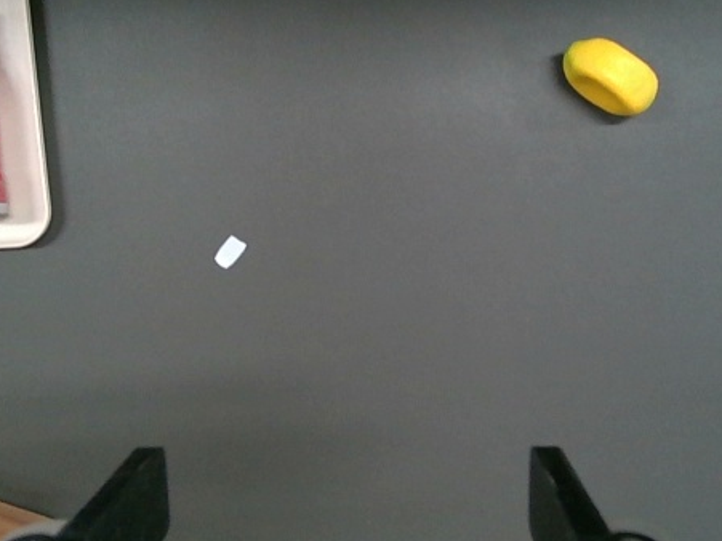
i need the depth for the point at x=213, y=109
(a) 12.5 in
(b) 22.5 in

b

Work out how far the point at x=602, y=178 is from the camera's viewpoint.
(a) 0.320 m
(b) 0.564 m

b

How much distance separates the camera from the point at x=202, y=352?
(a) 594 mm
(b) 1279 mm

a

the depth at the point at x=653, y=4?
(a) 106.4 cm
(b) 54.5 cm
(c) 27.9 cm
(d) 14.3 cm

b

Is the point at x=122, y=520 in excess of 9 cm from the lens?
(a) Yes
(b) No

a

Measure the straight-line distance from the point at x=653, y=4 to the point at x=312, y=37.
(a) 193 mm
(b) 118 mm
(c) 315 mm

c

